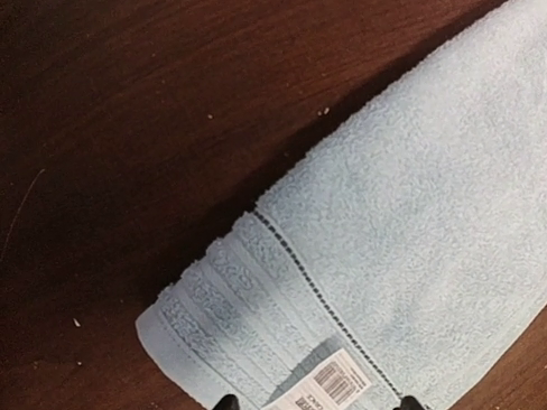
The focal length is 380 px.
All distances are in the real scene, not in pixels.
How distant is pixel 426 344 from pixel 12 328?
0.22 metres

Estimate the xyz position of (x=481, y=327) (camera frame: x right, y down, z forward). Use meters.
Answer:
(0.110, 0.066, 0.173)

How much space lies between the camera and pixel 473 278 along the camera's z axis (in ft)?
0.57

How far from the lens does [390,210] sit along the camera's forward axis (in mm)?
173

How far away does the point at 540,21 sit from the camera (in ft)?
0.60

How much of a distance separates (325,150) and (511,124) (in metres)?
0.11

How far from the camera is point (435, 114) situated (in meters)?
0.17

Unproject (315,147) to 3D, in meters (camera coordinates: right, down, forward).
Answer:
(0.018, -0.026, 0.165)

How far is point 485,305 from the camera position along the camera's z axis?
173 mm

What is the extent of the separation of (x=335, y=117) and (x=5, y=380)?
230 millimetres

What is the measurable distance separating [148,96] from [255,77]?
0.05 meters

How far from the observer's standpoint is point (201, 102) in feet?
0.56

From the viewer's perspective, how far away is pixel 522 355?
0.18 metres

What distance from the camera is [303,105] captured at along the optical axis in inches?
6.94

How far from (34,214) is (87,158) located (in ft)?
0.13

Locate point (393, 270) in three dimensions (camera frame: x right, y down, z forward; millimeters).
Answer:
(57, 31, 172)

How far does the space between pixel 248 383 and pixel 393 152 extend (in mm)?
125

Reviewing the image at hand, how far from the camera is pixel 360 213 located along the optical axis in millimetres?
170
